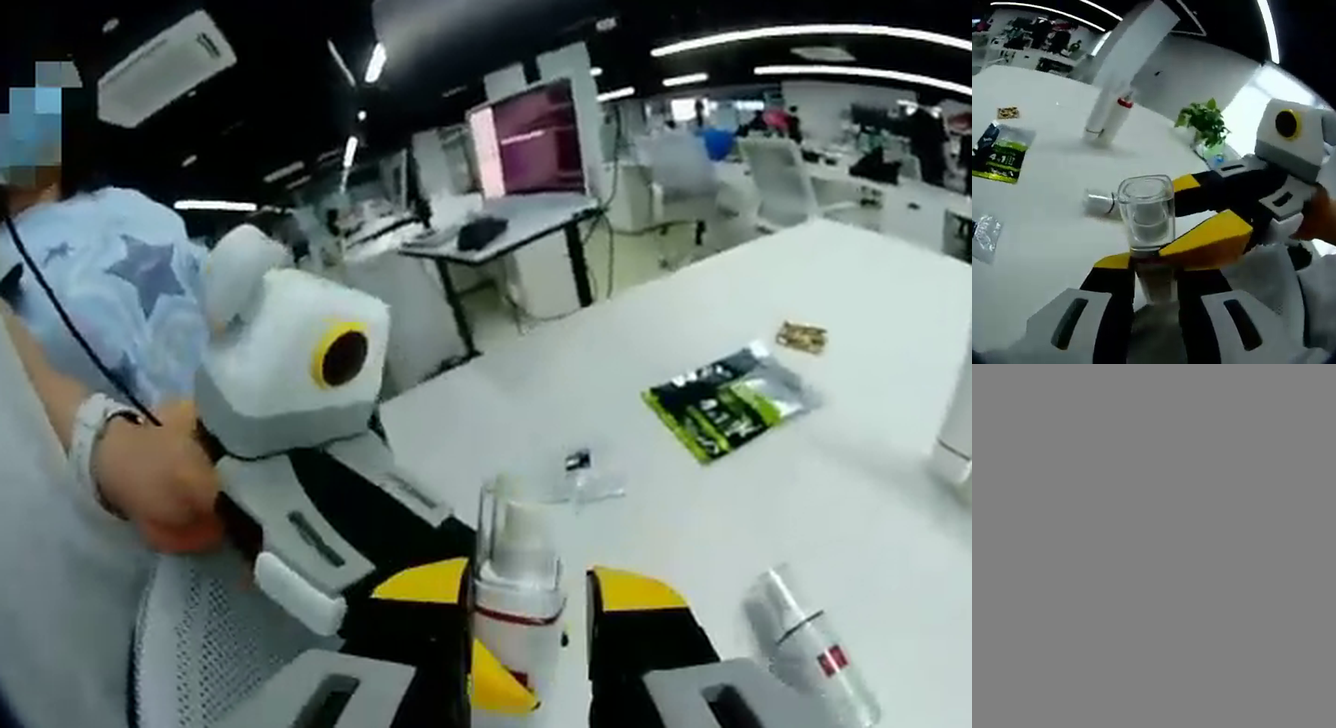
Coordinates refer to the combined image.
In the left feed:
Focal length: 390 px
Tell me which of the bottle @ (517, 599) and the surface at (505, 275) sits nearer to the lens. the bottle @ (517, 599)
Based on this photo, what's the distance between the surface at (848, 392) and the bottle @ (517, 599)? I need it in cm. 38.1 cm
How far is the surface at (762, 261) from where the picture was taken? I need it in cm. 56.5 cm
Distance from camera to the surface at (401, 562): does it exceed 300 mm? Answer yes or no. no
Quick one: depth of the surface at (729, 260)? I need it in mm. 603 mm
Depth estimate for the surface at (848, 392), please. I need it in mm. 259 mm
